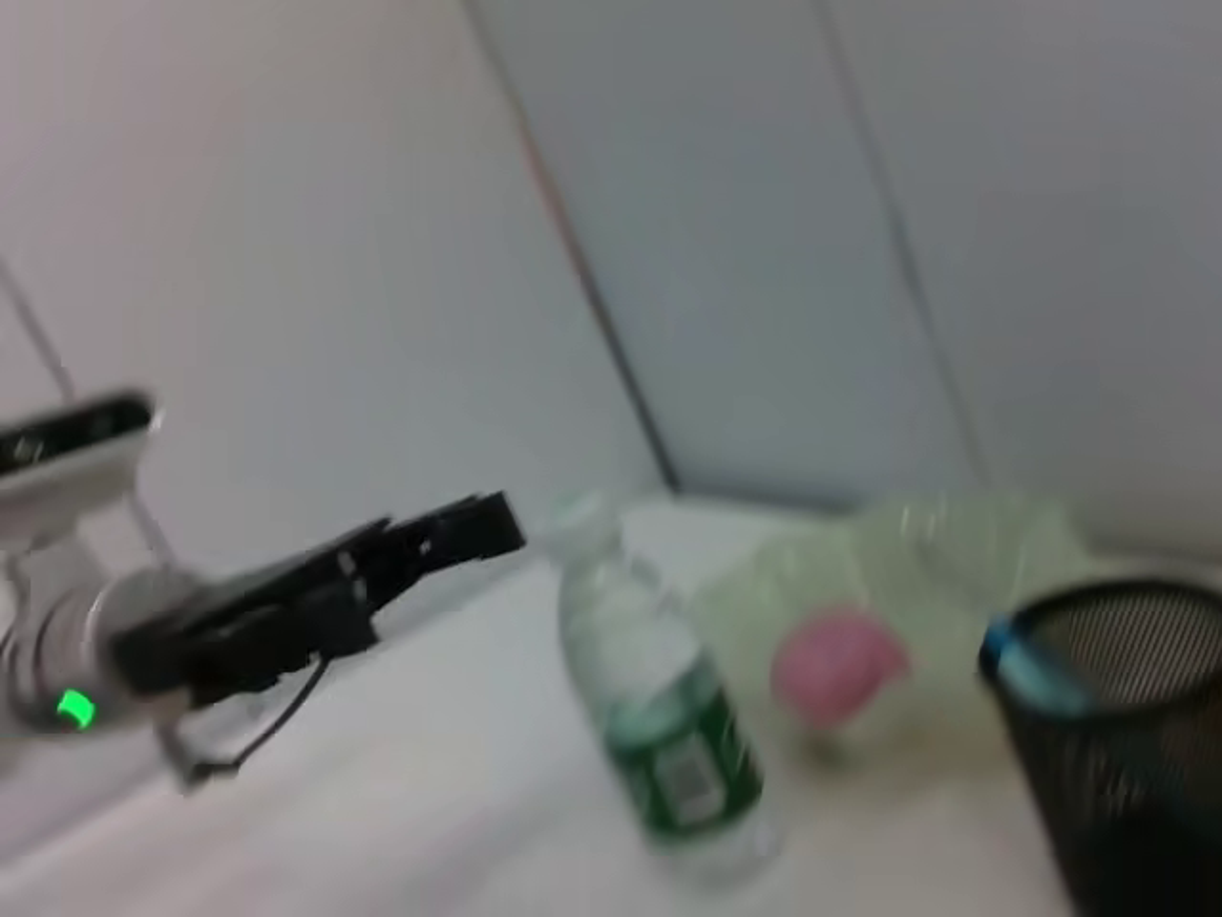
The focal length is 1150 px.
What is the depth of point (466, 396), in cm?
94.6
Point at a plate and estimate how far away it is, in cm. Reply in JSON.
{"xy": [955, 554], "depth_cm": 63.1}
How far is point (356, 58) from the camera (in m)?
0.886
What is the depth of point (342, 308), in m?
0.891
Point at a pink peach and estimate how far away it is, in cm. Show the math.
Pixel: (839, 671)
Edge pixels: (791, 708), (879, 621)
Size in the image = √((879 − 791)² + (708 − 621)²) = 124 px
Actual size ≈ 5.9 cm
Distance from the camera = focal length × actual size ÷ size in the image = 1150 × 5.9 ÷ 124 = 54.7 cm
